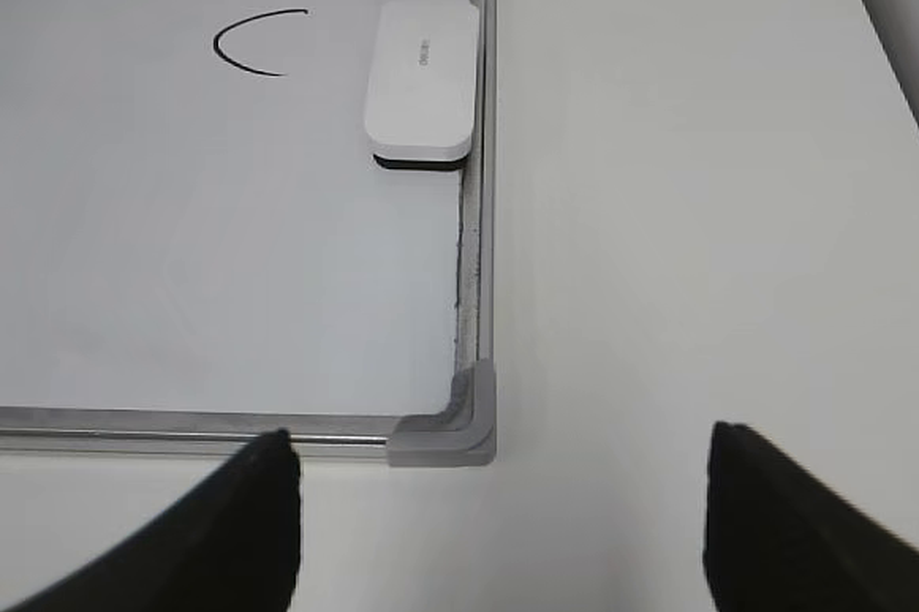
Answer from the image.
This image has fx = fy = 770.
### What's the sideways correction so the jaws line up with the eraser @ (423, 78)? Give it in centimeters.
From here, 3.9 cm left.

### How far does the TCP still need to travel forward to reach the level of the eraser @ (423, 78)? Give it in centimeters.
Close to 37.3 cm.

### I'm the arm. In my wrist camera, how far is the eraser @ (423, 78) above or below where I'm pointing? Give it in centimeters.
Approximately 1.3 cm up.

